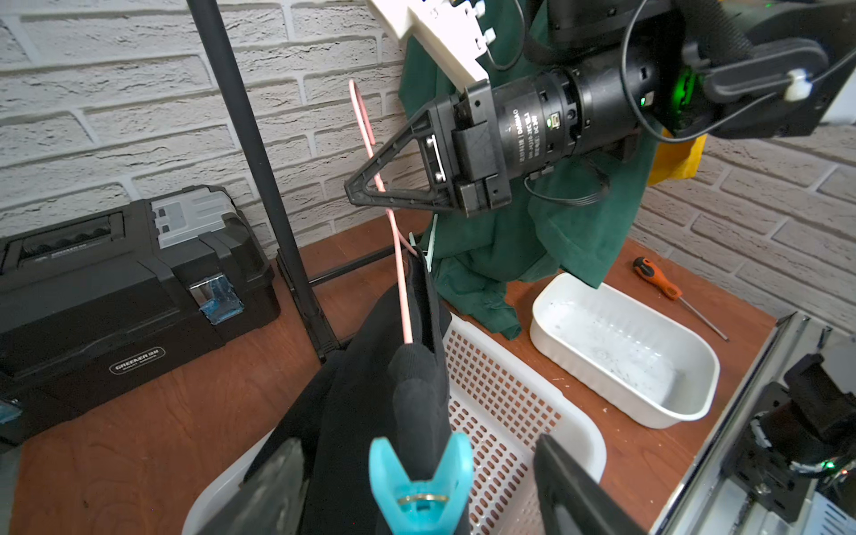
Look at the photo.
Compared with the jaws, the white basket located at (506, 405) is off to the right.
The forward offset of the white basket located at (506, 405) from the gripper's fingertips along the tool axis is 9 inches.
